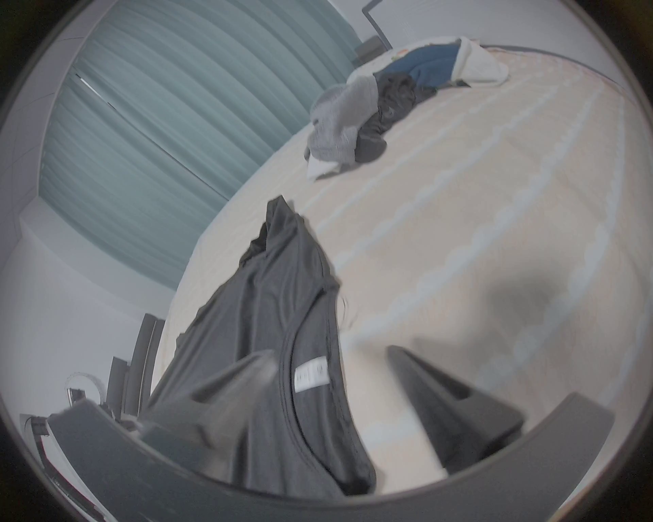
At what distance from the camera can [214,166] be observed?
118.3 centimetres

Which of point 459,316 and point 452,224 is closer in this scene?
point 459,316

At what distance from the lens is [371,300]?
0.144 metres

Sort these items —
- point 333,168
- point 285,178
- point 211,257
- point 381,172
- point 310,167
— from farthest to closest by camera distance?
point 211,257, point 285,178, point 310,167, point 333,168, point 381,172

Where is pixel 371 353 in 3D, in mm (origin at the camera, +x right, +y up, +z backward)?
(35, -69, -121)

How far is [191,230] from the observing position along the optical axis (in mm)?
1494

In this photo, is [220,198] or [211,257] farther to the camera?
[220,198]

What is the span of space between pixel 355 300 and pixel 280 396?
0.116m

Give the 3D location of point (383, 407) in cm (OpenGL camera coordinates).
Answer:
(3.9, -10.0, -9.6)

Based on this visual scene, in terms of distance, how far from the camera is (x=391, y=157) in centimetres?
22.6

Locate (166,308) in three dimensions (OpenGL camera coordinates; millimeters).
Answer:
(-2080, -611, -1766)

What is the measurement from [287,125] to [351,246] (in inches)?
55.81

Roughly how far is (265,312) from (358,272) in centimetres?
13.3

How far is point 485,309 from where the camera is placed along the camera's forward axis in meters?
0.088

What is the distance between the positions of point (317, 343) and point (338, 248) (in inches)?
4.03

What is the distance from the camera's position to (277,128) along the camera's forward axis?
111.8 centimetres

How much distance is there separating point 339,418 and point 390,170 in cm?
27.2

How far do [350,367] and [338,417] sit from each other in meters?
0.039

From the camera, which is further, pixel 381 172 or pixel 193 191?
pixel 193 191

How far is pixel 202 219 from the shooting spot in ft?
4.772

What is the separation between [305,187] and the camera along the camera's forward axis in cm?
34.4

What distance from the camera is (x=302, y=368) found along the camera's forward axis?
13.8 cm

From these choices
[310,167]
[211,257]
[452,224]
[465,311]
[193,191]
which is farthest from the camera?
[193,191]
